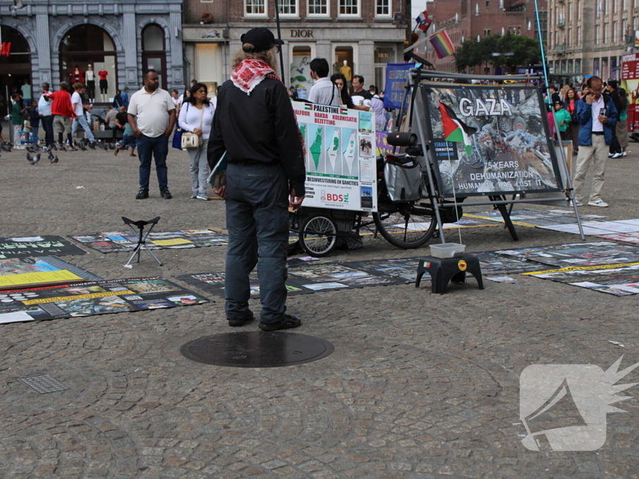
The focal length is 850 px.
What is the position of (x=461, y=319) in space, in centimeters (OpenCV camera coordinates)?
(98, 56, 594)

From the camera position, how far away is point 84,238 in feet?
30.5

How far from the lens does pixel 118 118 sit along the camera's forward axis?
2573cm

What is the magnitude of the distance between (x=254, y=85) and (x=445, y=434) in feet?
8.79

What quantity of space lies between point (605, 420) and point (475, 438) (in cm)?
72

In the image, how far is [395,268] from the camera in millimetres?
7788

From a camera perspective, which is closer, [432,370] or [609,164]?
[432,370]

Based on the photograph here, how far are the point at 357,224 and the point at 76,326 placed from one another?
3885 millimetres

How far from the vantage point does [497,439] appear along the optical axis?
12.5 feet

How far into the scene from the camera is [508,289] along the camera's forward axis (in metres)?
6.88

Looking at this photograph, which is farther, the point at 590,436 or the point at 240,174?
the point at 240,174

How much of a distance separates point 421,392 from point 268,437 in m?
0.96

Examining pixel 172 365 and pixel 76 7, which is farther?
pixel 76 7

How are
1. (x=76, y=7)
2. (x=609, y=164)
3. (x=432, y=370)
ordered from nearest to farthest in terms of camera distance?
(x=432, y=370) < (x=609, y=164) < (x=76, y=7)

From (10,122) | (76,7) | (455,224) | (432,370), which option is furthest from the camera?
(76,7)

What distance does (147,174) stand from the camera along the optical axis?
504 inches

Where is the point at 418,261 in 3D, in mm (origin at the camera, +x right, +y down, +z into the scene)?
(931, 211, 8045)

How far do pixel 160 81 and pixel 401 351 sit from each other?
128 feet

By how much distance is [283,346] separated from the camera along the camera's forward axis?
17.2ft

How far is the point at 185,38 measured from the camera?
1714 inches

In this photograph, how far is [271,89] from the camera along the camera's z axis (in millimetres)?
5497

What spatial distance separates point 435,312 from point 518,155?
3.70 metres

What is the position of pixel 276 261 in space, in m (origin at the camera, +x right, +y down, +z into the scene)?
(-0.29, 0.15, 5.64)
